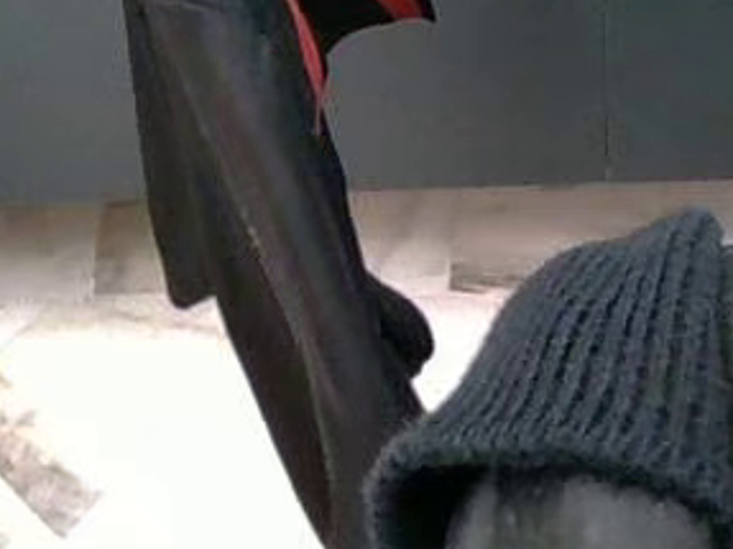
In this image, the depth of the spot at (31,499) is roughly 1.21 metres.
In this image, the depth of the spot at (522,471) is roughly 0.06 metres.
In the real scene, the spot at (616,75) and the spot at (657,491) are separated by 1.02 metres, point to point.
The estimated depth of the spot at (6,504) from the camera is 1.21 metres.
